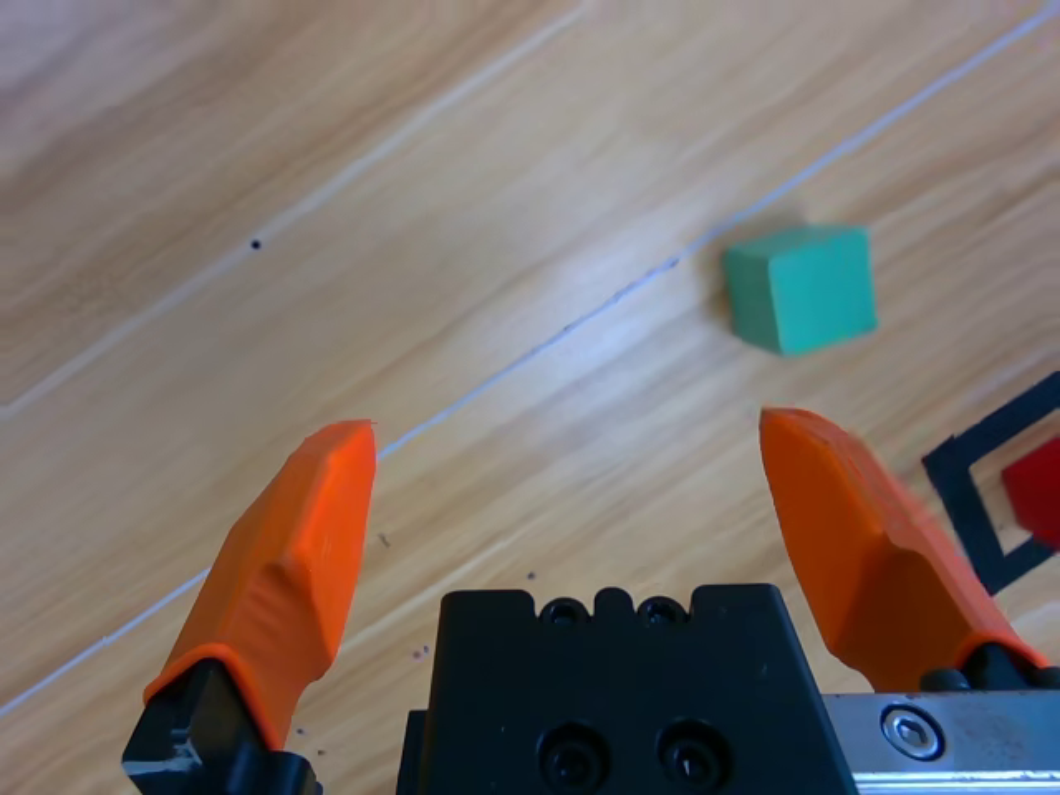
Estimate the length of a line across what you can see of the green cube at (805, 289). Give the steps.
Actual size ≈ 5.4 cm
Edges: (729, 303), (871, 278)
Size in pixels = √((871 - 729)² + (303 - 278)²) = 144 px
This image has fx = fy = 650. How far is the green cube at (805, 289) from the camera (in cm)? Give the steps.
Distance from the camera = focal length · actual size / size in pixels = 650 · 5.4 / 144 = 24.4 cm
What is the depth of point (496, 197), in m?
0.255
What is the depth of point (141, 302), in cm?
24.7
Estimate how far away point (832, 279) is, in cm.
24.1
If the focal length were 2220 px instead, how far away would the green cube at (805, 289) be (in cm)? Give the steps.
Distance from the camera = focal length · actual size / size in pixels = 2220 · 5.4 / 144 = 83.2 cm
